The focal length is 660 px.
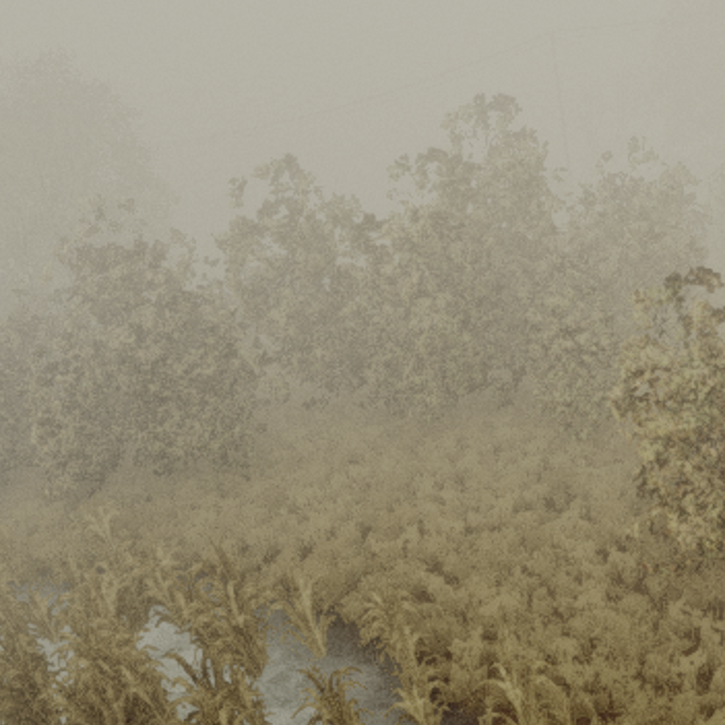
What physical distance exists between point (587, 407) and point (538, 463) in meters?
1.63

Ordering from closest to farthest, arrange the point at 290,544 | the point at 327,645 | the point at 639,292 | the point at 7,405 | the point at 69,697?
the point at 639,292 → the point at 69,697 → the point at 327,645 → the point at 290,544 → the point at 7,405

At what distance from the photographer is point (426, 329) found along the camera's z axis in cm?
1551

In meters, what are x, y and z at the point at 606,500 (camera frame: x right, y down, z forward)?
(4.34, 2.45, 11.10)

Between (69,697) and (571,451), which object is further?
(571,451)

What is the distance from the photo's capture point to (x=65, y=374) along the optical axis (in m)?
17.5

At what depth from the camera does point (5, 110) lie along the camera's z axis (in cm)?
3498

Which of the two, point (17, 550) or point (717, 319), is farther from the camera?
point (17, 550)

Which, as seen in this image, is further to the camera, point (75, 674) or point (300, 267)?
point (300, 267)

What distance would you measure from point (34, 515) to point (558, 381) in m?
13.0

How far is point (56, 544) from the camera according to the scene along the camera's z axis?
52.7 feet

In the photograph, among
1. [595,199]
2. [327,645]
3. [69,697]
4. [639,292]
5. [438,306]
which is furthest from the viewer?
[595,199]

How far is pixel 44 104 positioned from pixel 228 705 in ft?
103

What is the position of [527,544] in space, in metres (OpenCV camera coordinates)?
(2.97, 3.22, 11.30)

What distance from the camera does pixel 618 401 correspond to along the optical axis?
938 cm

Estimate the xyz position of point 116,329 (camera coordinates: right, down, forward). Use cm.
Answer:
(-608, -82, 1809)

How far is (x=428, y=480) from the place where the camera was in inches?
551

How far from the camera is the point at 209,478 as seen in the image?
16838 mm

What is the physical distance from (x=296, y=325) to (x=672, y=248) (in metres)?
10.3

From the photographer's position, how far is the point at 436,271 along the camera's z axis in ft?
51.3

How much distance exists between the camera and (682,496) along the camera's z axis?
8.64m

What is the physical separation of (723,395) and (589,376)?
19.0ft
